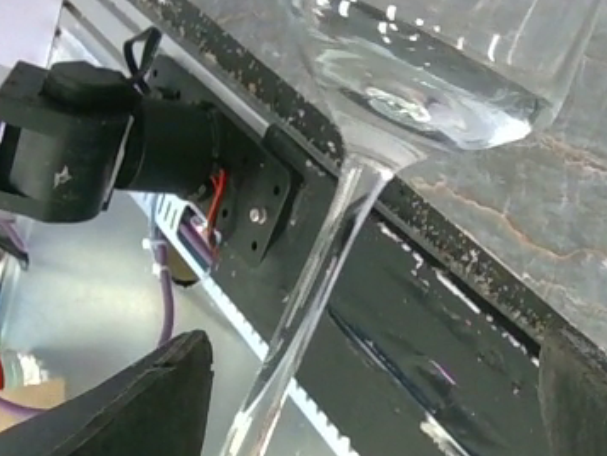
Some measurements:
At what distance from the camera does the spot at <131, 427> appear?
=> 4.0 inches.
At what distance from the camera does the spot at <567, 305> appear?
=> 12.2 inches.
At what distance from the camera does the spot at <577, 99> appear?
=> 12.2 inches.
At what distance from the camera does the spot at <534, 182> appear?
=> 12.8 inches.
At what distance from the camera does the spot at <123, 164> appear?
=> 18.1 inches.
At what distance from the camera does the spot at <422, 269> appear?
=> 14.7 inches.
